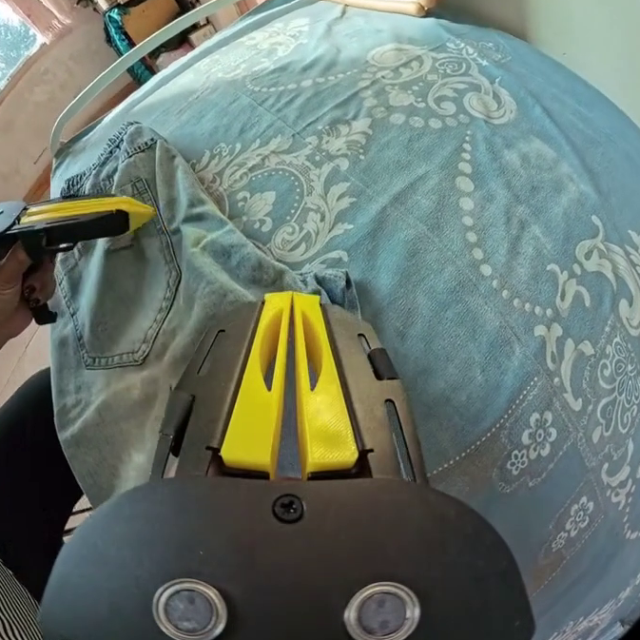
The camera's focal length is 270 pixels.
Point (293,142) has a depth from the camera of 308 millimetres.
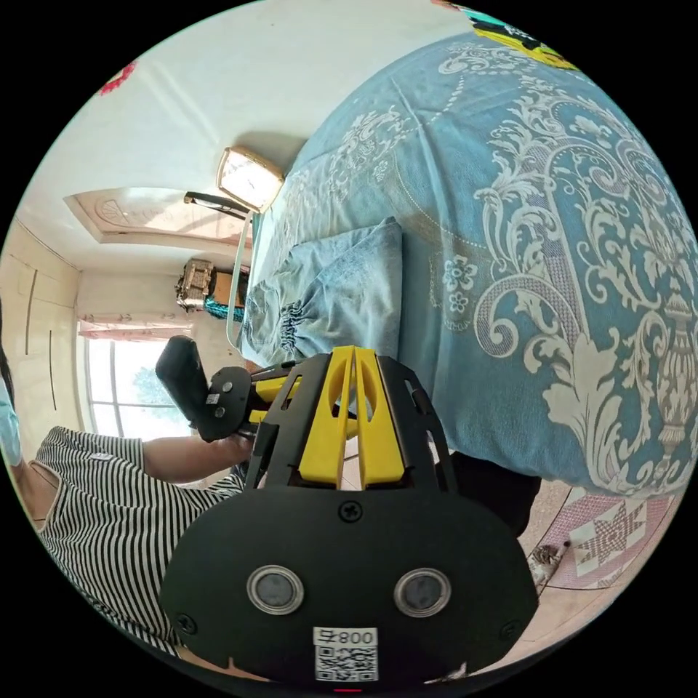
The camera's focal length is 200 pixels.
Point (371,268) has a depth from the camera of 274 millimetres.
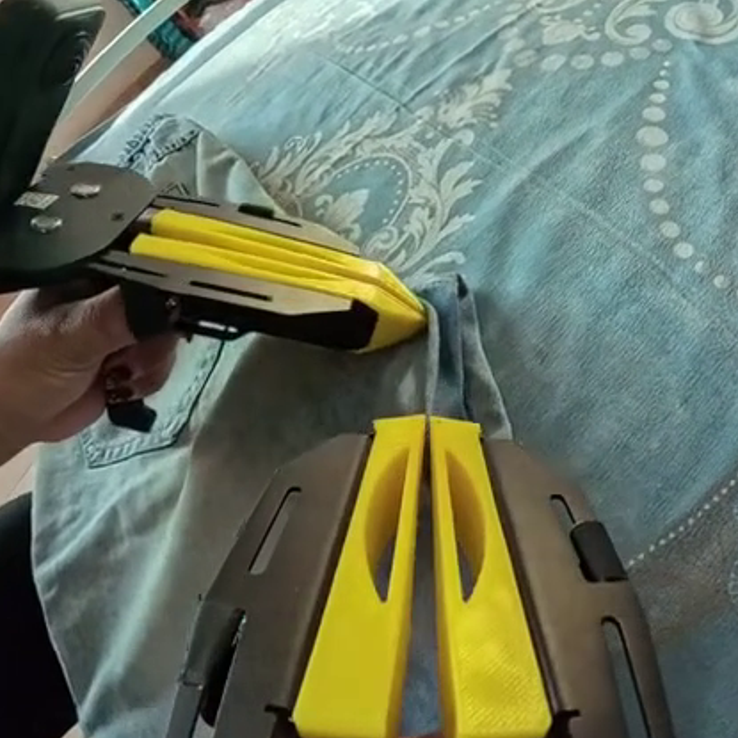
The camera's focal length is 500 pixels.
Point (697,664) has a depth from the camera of 163 millimetres.
